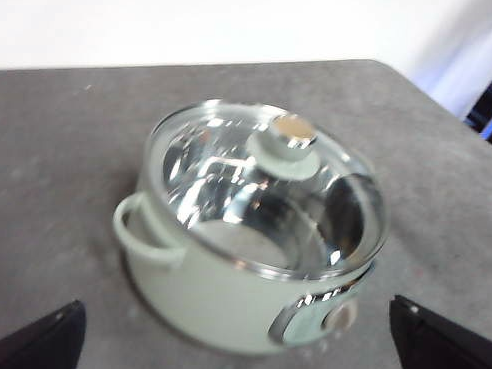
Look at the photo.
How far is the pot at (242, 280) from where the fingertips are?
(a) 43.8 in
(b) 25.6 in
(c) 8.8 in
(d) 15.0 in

c

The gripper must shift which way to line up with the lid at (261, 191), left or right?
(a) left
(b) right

b

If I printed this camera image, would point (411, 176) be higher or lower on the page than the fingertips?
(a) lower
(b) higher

b

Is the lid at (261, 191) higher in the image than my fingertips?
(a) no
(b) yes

b

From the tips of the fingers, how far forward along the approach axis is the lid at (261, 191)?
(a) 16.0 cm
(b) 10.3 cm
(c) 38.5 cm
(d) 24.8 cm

c

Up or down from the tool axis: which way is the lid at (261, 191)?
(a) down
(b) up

a

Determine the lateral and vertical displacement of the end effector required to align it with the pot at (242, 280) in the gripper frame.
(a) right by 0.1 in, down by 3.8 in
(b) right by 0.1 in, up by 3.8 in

a

